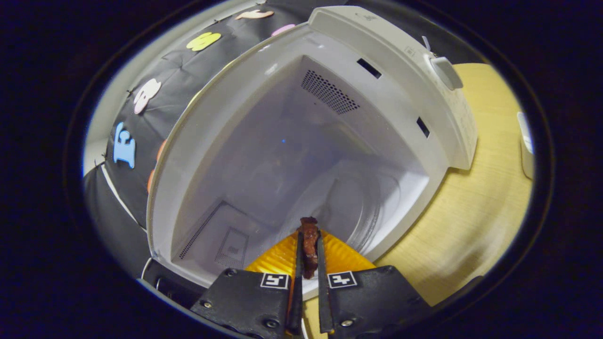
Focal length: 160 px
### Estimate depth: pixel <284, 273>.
It's about 2.8 in away.

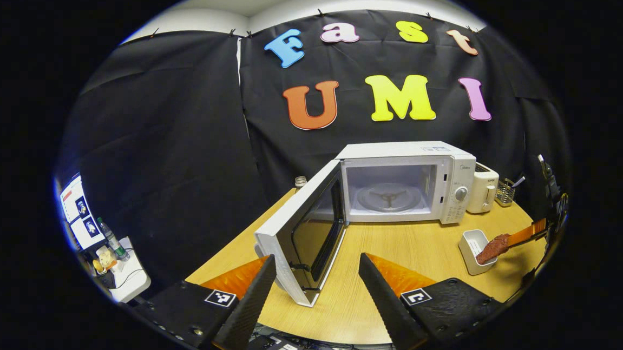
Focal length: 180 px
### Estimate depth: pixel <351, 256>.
It's about 15.3 in away.

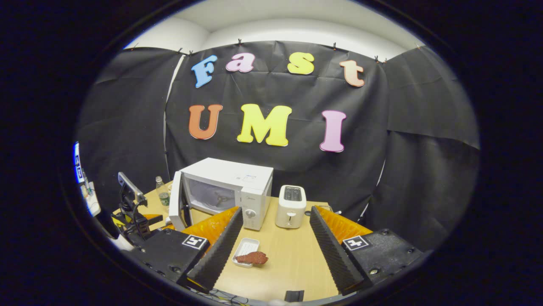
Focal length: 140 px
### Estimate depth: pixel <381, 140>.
It's about 29.4 in away.

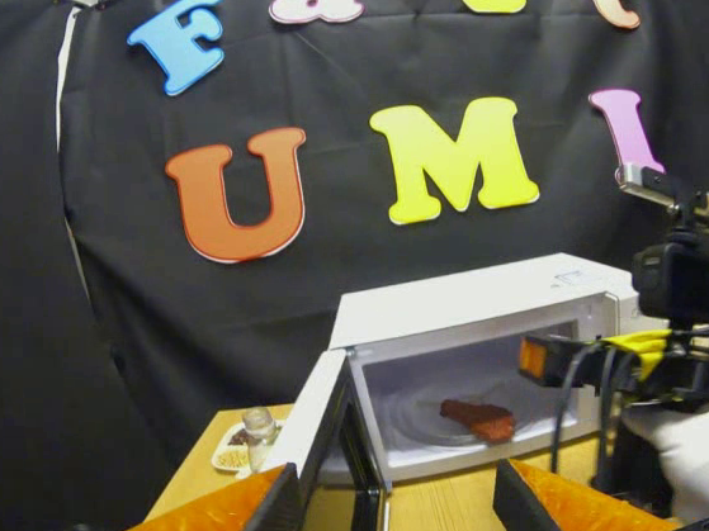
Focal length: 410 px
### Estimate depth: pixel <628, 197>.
It's about 32.3 in away.

